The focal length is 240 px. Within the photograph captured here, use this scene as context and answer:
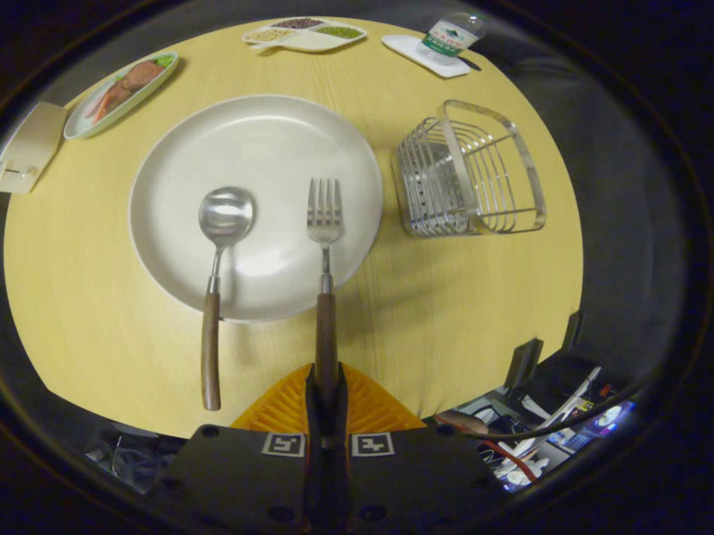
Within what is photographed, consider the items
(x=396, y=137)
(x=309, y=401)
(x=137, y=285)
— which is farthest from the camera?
(x=396, y=137)

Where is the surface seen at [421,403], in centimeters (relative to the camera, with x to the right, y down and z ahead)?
(7.8, 17.5, 23.1)

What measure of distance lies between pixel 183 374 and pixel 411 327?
233 mm

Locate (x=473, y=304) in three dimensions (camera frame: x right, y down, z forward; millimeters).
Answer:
(126, 43, 238)

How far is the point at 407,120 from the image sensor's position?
0.220 metres

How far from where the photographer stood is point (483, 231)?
0.410 feet

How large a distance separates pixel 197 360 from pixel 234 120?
0.260m

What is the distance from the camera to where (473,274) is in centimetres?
23.7

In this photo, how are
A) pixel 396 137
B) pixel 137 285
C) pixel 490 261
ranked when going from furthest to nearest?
1. pixel 490 261
2. pixel 396 137
3. pixel 137 285

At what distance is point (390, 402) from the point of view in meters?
0.093

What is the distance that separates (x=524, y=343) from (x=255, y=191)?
38.9cm

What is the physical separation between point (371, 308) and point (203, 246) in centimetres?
15.7

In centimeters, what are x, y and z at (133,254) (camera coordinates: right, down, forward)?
(-21.1, -1.8, 16.0)

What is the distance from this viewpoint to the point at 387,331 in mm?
215

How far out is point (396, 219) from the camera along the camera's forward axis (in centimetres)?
21.5

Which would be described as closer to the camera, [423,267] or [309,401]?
[309,401]

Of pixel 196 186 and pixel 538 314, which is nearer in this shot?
pixel 196 186

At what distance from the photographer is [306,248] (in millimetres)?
191

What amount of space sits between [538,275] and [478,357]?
0.154m

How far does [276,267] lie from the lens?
18.7cm

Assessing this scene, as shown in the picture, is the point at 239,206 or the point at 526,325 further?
the point at 526,325

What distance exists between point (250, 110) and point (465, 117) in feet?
0.868

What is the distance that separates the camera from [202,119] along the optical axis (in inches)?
5.68
